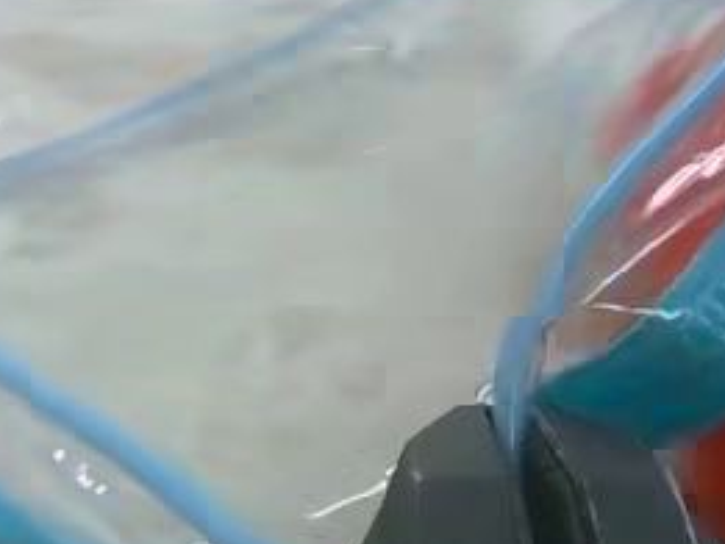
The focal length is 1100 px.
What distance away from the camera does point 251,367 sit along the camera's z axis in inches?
6.82

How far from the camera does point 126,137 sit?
0.24m

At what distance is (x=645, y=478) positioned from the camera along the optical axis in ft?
0.25

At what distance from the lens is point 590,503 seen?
0.07 metres

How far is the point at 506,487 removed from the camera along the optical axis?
0.07 meters

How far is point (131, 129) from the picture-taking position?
240 millimetres

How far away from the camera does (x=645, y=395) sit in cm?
9.2

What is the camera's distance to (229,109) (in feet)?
0.83

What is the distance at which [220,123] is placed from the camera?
0.25 metres
